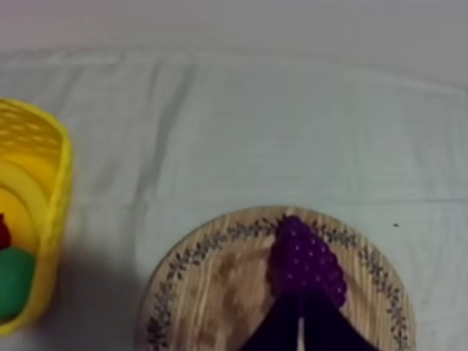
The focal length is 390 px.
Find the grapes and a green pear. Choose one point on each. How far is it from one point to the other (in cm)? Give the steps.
Grapes: at (303, 261), depth ≈ 46.4 cm
Green pear: at (9, 281), depth ≈ 31.4 cm
Gap in the image plane ≈ 30.8 cm
Depth gap = 46.4 - 31.4 = 15.0 cm
Total distance = sqrt(gap in the image plane^2 + depth gap^2) = sqrt(30.8^2 + 15.0^2) = 34.3 cm
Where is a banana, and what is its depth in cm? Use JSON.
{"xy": [4, 184], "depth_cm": 37.7}
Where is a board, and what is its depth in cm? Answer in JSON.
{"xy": [199, 308], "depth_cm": 42.8}
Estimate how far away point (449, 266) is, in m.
0.512
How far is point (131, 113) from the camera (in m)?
0.488
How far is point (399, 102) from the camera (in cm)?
61.4
